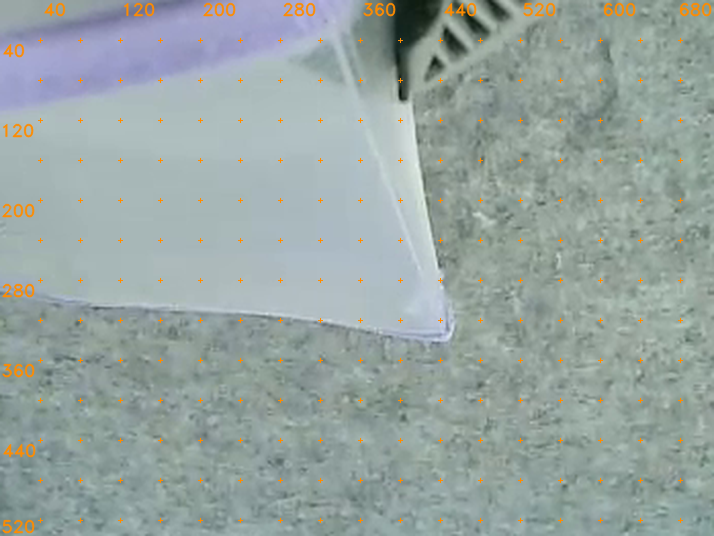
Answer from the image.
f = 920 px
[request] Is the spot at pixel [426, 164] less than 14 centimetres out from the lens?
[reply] No
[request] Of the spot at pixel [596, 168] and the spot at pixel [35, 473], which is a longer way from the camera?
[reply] The spot at pixel [35, 473]
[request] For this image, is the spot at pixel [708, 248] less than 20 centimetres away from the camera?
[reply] No
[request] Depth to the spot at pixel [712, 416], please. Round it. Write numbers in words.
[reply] Thirty-two centimetres
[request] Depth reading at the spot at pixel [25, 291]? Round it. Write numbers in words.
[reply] Thirty-one centimetres
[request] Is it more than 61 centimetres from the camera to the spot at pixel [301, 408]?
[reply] No
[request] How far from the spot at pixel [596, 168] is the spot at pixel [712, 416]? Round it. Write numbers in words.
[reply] Eleven centimetres
